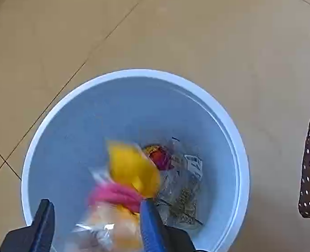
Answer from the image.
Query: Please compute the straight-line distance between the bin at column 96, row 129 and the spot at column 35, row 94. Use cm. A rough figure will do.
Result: Best guess: 34 cm.
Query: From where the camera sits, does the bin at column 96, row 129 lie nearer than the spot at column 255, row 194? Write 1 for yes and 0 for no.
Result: 1
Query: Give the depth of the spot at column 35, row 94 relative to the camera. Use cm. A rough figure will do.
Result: I'd estimate 63 cm.
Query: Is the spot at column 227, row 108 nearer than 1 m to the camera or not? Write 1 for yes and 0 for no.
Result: 1
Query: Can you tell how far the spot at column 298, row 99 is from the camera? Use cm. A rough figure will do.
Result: Approximately 53 cm.
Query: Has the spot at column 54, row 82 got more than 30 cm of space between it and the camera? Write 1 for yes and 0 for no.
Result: 1
